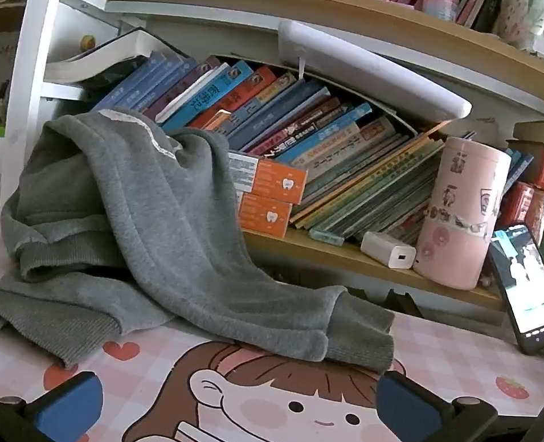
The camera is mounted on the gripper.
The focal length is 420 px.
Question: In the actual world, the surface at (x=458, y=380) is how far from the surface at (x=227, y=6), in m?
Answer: 0.511

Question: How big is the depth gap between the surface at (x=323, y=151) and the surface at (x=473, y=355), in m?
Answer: 0.143

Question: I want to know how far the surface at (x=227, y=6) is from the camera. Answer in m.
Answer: 0.518

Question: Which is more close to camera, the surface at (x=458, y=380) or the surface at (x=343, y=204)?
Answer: surface at (x=458, y=380)

